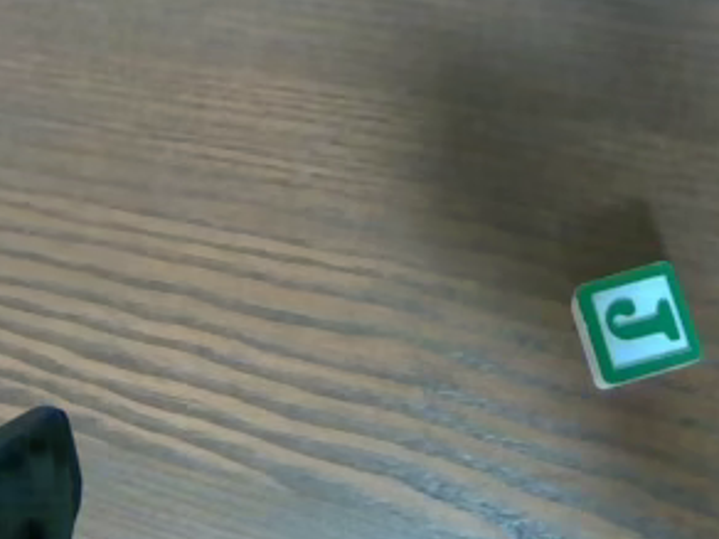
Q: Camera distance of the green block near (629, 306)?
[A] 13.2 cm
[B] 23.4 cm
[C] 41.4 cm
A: B
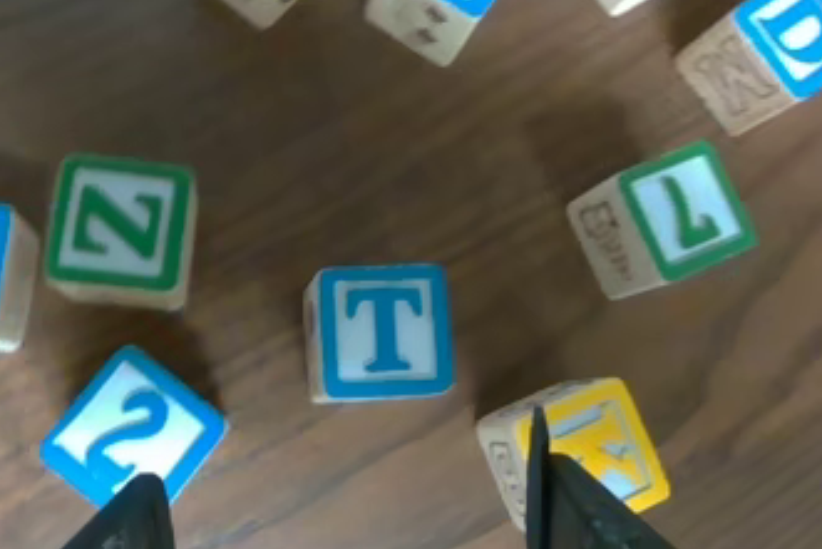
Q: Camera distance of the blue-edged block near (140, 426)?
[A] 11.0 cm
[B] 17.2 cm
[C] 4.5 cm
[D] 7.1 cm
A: B
